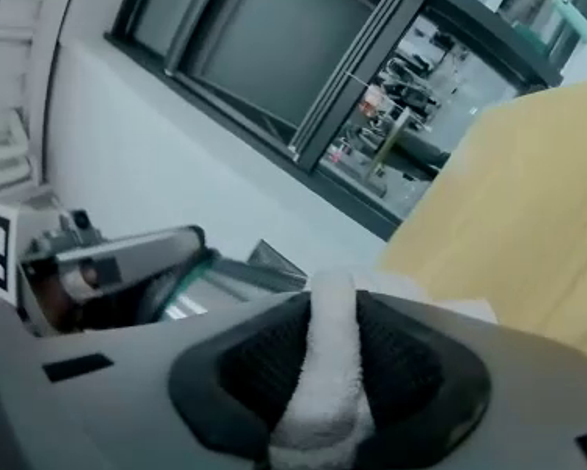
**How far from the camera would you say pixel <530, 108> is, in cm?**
~17.1 cm

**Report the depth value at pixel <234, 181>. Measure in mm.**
~762 mm

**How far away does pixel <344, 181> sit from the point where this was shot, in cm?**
~107.8 cm

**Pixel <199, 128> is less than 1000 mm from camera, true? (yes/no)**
Yes

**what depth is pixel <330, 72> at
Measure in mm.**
~953 mm

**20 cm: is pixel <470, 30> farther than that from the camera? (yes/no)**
Yes

